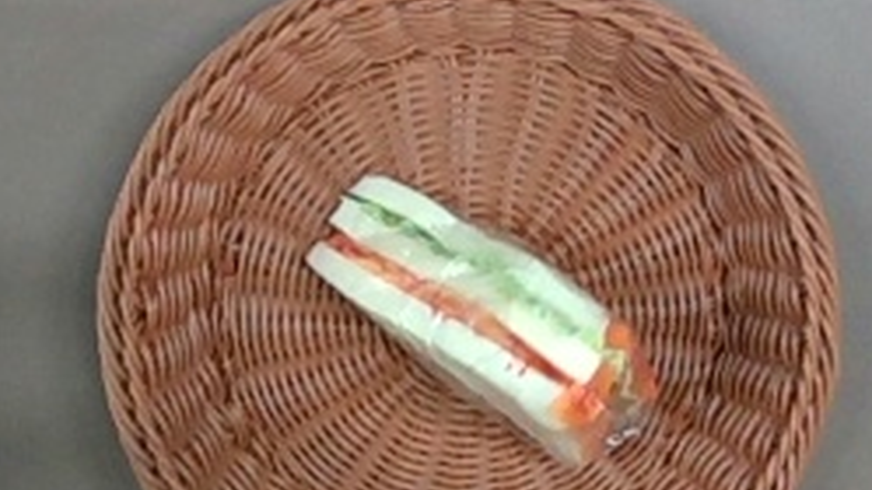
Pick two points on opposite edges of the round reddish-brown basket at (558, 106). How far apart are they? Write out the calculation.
True span ~ 28.8 cm
Edge pixels: (103, 316), (835, 316)
Span in pixels = 835 - 103 = 732 px
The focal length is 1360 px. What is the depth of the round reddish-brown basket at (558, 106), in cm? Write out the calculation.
Distance = focal length * true span / span in pixels = 1360 * 28.8 / 732 = 53.5 cm
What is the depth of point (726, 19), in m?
0.57
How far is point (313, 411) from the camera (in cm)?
58.5
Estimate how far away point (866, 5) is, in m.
0.57
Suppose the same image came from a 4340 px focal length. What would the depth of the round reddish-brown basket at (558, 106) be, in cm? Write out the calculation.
Distance = focal length * true span / span in pixels = 4340 * 28.8 / 732 = 170.8 cm
